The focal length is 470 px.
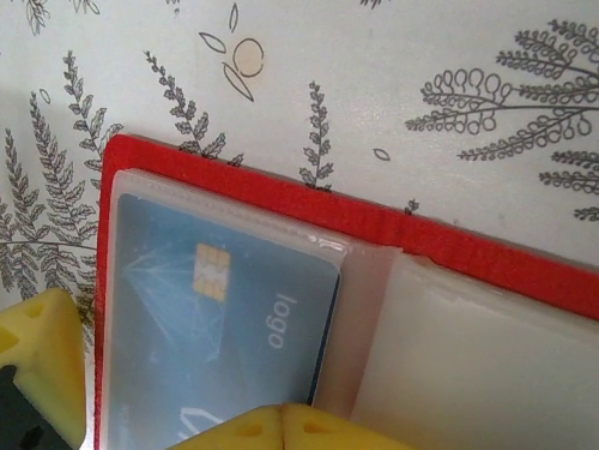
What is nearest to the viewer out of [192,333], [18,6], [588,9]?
[588,9]

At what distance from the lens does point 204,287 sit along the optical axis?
3.91 inches

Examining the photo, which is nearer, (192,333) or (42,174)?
(192,333)

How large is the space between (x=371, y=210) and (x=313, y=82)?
0.086 feet

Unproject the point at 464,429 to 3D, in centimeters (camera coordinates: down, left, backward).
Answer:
(3.4, -2.8, -7.8)

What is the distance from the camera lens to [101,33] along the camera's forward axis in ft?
0.37

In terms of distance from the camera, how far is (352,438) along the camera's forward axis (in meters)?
0.07

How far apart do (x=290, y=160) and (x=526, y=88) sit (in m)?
0.04

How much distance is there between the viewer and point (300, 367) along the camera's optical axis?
91mm

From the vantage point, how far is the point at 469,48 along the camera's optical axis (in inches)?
2.96

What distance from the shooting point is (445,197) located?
0.263 ft

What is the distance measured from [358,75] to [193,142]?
4.0cm

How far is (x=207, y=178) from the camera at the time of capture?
100 mm

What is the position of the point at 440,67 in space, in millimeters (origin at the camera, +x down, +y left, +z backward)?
(-25, -23, -77)

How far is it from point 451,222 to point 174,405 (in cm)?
7.8

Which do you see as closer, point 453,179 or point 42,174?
point 453,179

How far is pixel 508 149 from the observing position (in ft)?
0.24

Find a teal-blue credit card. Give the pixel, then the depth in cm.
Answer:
(213,322), 10.0 cm
